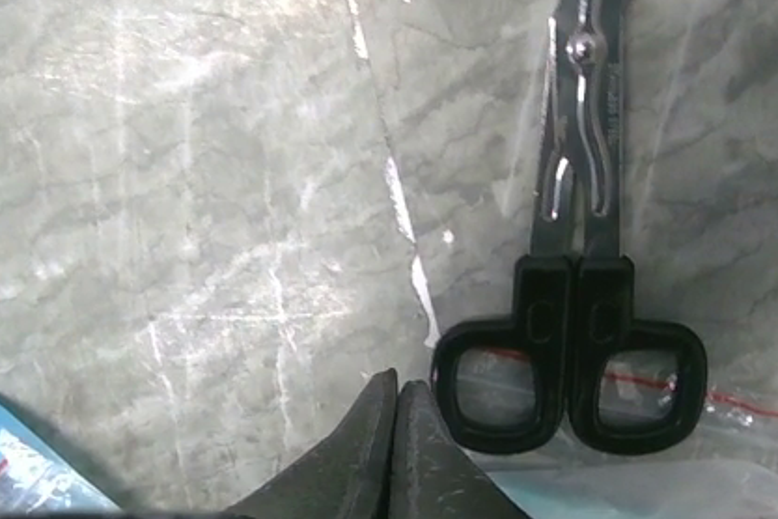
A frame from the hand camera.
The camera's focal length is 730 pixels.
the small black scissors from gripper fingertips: 41 millimetres.
